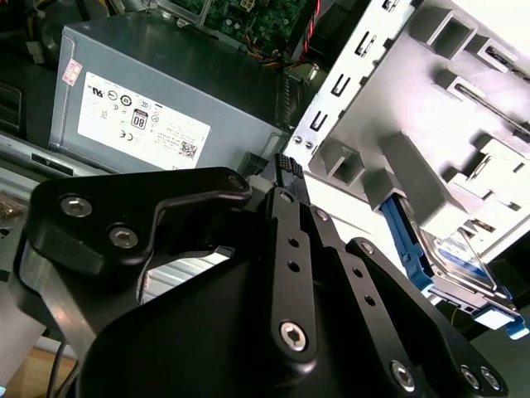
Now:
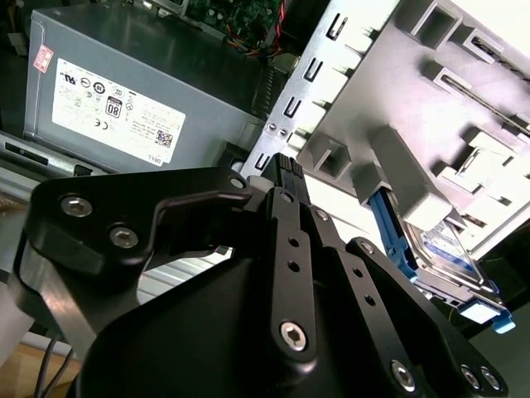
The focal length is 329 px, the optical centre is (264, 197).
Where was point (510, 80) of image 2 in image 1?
[523, 89]
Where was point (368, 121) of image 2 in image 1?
[381, 128]
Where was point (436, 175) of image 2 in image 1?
[447, 181]
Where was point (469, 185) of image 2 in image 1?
[479, 191]
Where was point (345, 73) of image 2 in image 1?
[360, 81]
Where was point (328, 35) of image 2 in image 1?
[356, 51]
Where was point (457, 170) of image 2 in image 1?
[468, 176]
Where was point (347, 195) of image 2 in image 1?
[359, 201]
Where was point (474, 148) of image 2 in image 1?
[485, 155]
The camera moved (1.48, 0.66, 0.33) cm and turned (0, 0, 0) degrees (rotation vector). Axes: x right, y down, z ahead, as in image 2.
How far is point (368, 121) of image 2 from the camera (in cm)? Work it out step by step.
Same point in image 1: (381, 128)
Lens distortion: small
With the camera's turn undone = (381, 128) rotated by (0, 0, 0) degrees = (381, 128)
Shift in x = 381 - 368 = 13 px
Pixels from centre = 381 - 264 = 117 px
Depth = (focal length * move right - pixels from centre * move ahead) / shift = (329 * 1.48 - 117 * 0.33) / 13 = (486.92 - 38.61) / 13 = 448.31 / 13 = 34.5 cm
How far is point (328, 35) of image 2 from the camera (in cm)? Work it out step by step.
Same point in image 1: (356, 51)
Lens distortion: small
With the camera's turn undone = (356, 51) rotated by (0, 0, 0) degrees = (356, 51)
Shift in x = 356 - 328 = 28 px
Pixels from centre = 356 - 264 = 92 px
Depth = (focal length * move right - pixels from centre * move ahead) / shift = (329 * 1.48 - 92 * 0.33) / 28 = (486.92 - 30.36) / 28 = 456.56 / 28 = 16.3 cm
